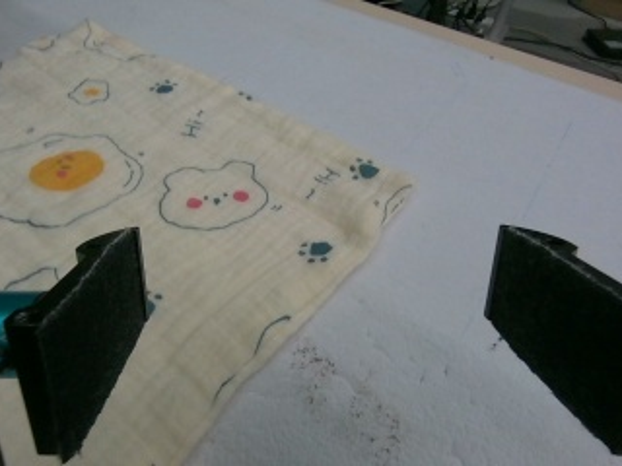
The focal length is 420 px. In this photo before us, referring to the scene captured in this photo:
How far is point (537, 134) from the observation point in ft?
0.898

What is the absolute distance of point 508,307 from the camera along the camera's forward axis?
95 mm

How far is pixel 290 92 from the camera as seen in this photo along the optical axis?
0.926 ft

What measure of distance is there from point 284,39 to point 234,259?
217 millimetres

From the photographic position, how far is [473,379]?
165 millimetres

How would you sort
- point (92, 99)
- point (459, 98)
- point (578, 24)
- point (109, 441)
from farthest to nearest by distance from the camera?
point (578, 24)
point (459, 98)
point (92, 99)
point (109, 441)

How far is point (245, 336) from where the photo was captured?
0.166 meters

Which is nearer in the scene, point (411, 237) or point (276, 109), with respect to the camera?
point (411, 237)

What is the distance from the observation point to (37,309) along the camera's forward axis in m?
0.062

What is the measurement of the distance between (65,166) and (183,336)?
0.127 metres

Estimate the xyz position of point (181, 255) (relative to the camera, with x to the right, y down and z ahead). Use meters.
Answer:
(-0.059, 0.010, 0.188)

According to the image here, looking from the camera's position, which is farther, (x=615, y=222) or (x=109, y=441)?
(x=615, y=222)

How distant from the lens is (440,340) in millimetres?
174

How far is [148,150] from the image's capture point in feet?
0.763

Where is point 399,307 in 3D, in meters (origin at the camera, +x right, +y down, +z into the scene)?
(0.037, 0.031, 0.182)

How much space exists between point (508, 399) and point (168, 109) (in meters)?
0.235

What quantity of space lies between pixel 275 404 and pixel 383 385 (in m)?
0.041

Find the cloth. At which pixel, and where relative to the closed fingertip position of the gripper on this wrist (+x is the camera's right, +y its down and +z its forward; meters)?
[102,195], offset (-0.105, -0.026, 0.094)
